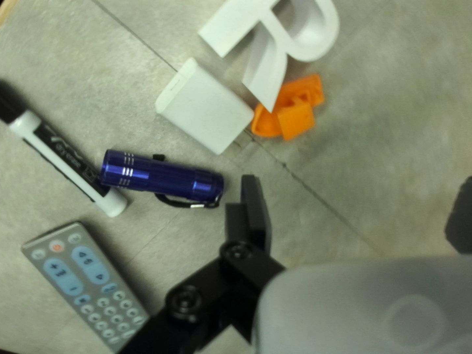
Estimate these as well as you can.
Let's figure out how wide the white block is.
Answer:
Maybe 3.8 centimeters.
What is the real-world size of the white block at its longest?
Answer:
About 5.6 centimeters, I think.
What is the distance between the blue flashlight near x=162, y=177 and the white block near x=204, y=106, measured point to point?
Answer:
Looks like 5.8 centimeters.
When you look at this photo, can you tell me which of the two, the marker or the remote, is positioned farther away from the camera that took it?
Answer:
The remote, I'd say.
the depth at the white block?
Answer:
It's 22.1 centimeters away.
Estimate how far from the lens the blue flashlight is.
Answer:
Depth: 24.3 centimeters.
